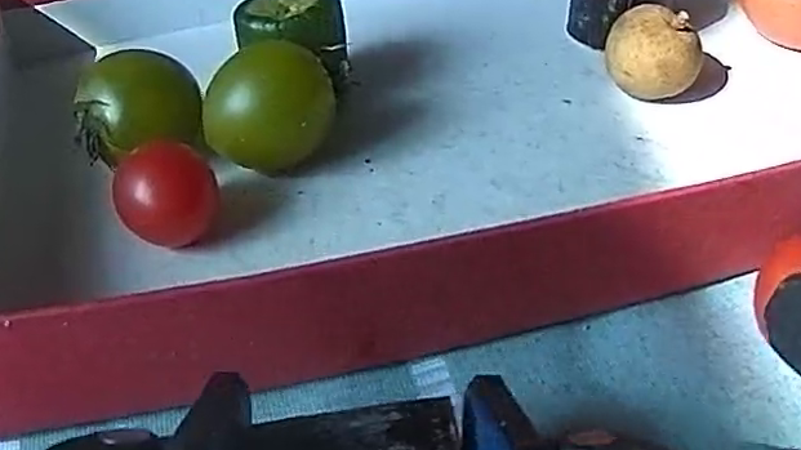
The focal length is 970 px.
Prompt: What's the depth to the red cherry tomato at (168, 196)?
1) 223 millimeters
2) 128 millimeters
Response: 1

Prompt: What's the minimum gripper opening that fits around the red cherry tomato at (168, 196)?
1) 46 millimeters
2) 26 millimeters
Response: 2

